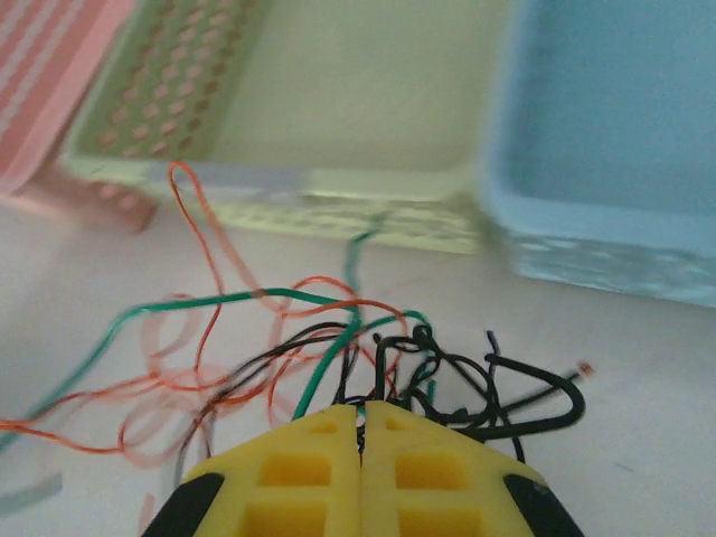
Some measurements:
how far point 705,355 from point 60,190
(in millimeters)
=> 313 millimetres
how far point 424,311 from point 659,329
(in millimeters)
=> 95 millimetres
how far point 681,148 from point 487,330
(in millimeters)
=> 119 millimetres
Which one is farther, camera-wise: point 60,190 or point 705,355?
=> point 60,190
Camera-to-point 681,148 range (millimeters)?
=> 193 millimetres
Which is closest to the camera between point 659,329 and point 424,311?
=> point 659,329
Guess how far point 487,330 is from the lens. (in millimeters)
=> 196 millimetres
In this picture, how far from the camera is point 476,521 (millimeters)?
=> 59 millimetres
